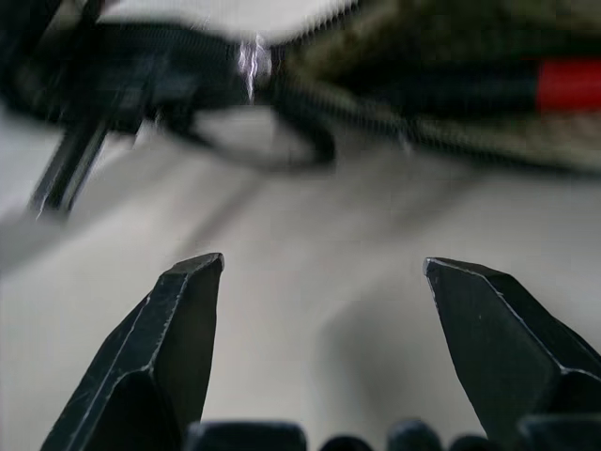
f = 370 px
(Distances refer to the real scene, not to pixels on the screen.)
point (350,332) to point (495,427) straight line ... 61 millimeters
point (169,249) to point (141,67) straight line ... 95 millimeters
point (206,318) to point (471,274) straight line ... 58 millimeters
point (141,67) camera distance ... 127 millimeters
